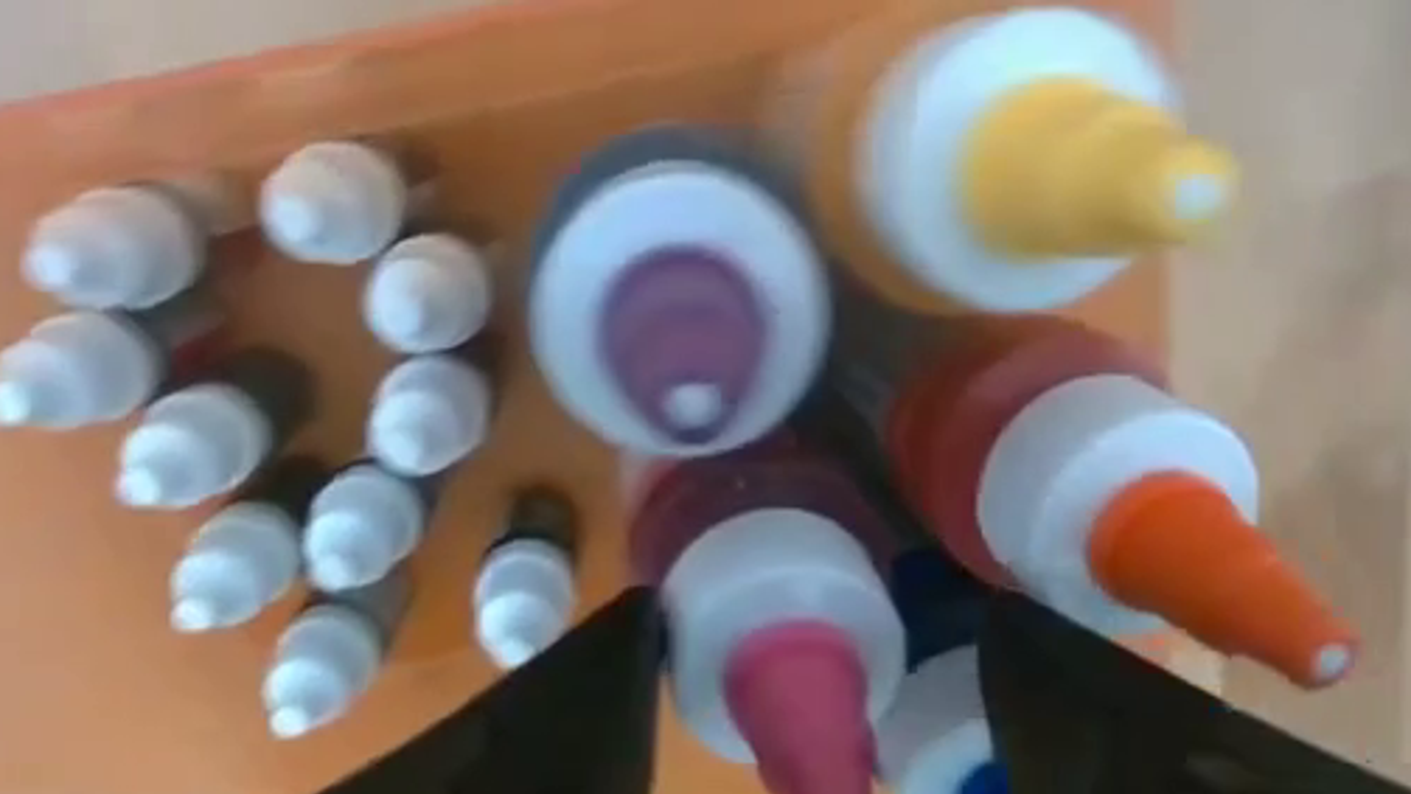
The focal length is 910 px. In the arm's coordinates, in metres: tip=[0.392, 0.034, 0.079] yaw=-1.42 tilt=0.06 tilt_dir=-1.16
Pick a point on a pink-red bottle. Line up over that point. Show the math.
Pink-red bottle: pixel (758, 537)
Spot straight below the gripper: (824, 661)
Offset right in the image ≈ -0.008 m
Offset up in the image ≈ 0.016 m
Image right, in the arm's axes = (cos(yaw), sin(yaw)) = (cos(-1.42), sin(-1.42)) = (0.150, -0.989)
Image up, in the arm's axes = (-sin(yaw), cos(yaw)) = (0.989, 0.150)
Move = offset right × image right + offset up × image up = -0.008 × (0.150, -0.989) + 0.016 × (0.989, 0.150) = (0.015, 0.010) m
Goal = tip + move = (0.392, 0.034) + (0.015, 0.010) = (0.407, 0.044) m
Length of the move = √(0.015² + 0.010²) = 0.018 m
Lined up to begin with (within 0.02 m)? 0.018 < 0.02, so yes
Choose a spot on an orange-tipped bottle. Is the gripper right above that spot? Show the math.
Orange-tipped bottle: pixel (1182, 562)
Spot straight below the gripper: (824, 661)
Offset right in the image ≈ 0.031 m
Offset up in the image ≈ 0.021 m
Image right, in the arm's axes = (cos(yaw), sin(yaw)) = (cos(-1.42), sin(-1.42)) = (0.150, -0.989)
Image up, in the arm's axes = (-sin(yaw), cos(yaw)) = (0.989, 0.150)
Move = offset right × image right + offset up × image up = 0.031 × (0.150, -0.989) + 0.021 × (0.989, 0.150) = (0.025, -0.028) m
Goal = tip + move = (0.392, 0.034) + (0.025, -0.028) = (0.417, 0.006) m
Length of the move = √(0.025² + (-0.028)²) = 0.038 m
Lined up (within 0.02 m)? 0.038 ≥ 0.02, so no
